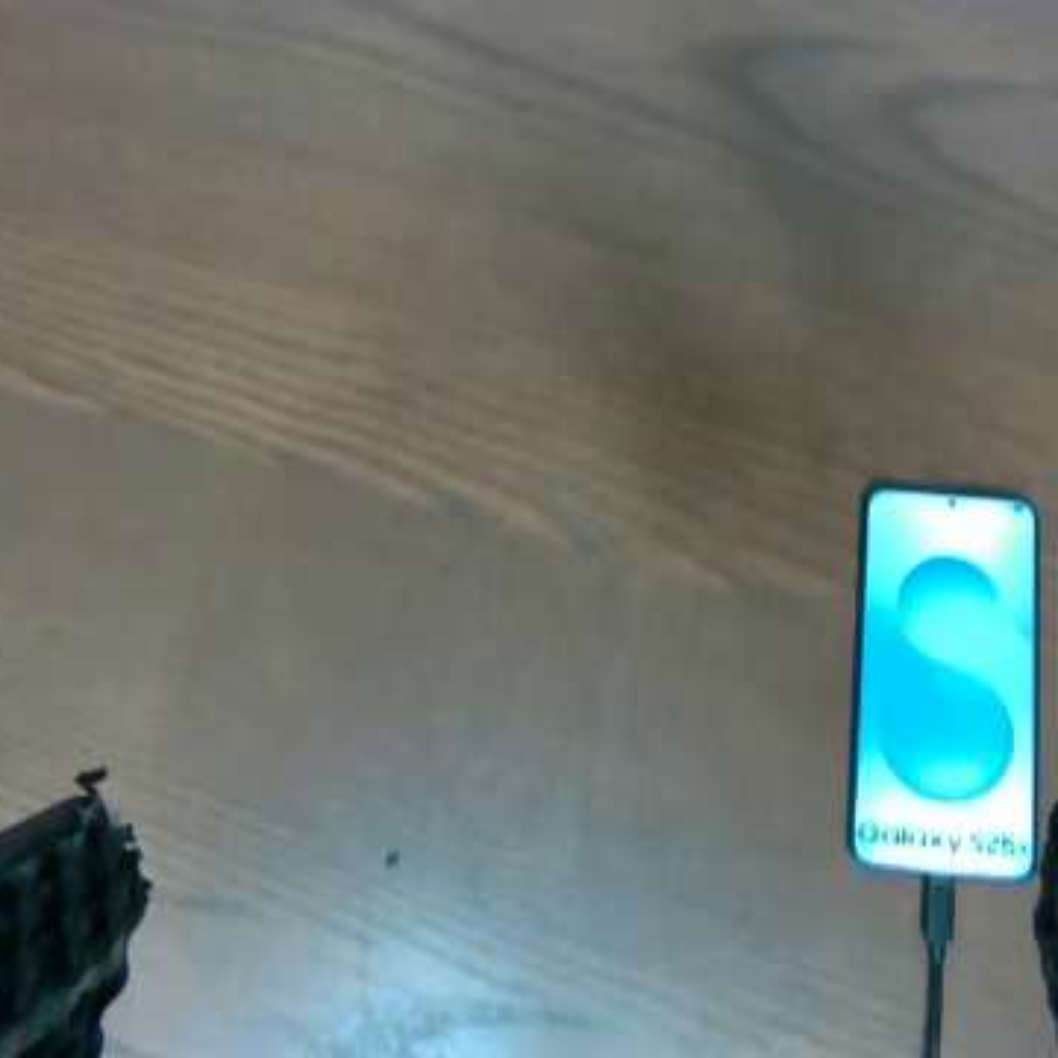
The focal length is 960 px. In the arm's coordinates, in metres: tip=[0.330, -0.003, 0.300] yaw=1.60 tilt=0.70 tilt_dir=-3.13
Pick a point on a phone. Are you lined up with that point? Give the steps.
Phone: at (947, 689)
Spot straight below the gripper: (585, 790)
Gap right in the picture ≈ 0.150 m
Gap up in the picture ≈ 0.042 m
Picture right, in the arm's axes = (cos(yaw), sin(yaw)) = (cos(1.60), sin(1.60)) = (-0.029, 1.000)
Picture up, in the arm's axes = (-sin(yaw), cos(yaw)) = (-1.000, -0.029)
Move = gap right × picture right + gap up × picture up = 0.150 × (-0.029, 1.000) + 0.042 × (-1.000, -0.029) = (-0.046, 0.149) m
Target = tip + move = (0.330, -0.003) + (-0.046, 0.149) = (0.284, 0.146) m
Length of the move = √((-0.046)² + 0.149²) = 0.156 m
Lined up (within 0.02 m)? 0.156 ≥ 0.02, so no
